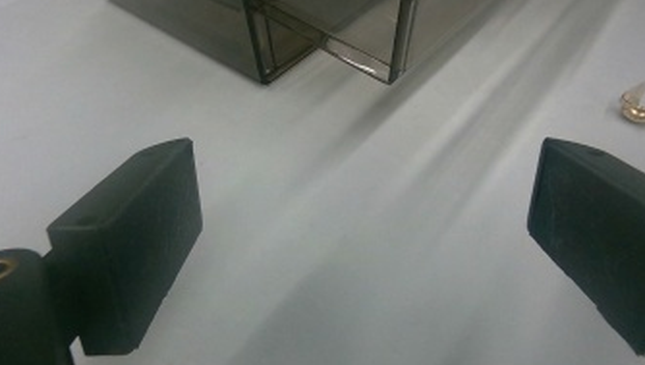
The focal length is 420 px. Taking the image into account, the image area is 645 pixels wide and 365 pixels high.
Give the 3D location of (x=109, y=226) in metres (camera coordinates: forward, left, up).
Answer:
(0.065, 0.033, -0.007)

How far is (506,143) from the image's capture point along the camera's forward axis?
0.156 metres

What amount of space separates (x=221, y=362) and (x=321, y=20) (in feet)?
0.356

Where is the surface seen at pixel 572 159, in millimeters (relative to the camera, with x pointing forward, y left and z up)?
(74, -45, 4)

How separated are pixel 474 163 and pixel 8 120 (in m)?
0.193

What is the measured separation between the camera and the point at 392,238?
0.134 metres

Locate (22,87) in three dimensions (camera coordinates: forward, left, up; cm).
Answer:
(19.5, 13.8, 4.4)

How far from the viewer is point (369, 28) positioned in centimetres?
12.4

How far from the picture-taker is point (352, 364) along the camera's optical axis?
11.2 cm

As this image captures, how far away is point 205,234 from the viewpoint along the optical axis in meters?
0.140

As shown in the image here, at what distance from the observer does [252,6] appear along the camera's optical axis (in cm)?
15.4

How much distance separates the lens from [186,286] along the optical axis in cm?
12.9

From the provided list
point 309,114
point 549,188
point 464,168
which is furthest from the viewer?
point 309,114

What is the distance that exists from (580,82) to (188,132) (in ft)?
0.549

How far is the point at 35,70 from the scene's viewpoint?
0.204 m

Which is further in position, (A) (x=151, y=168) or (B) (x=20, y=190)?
(B) (x=20, y=190)

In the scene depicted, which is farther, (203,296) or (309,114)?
(309,114)

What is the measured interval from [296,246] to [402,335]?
0.042 m

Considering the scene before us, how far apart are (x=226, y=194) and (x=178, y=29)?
10.1 centimetres

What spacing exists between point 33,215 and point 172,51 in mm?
99

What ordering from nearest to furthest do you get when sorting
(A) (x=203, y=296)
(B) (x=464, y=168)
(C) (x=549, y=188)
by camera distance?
(C) (x=549, y=188), (A) (x=203, y=296), (B) (x=464, y=168)

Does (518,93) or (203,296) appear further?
(518,93)

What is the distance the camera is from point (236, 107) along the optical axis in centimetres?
17.8
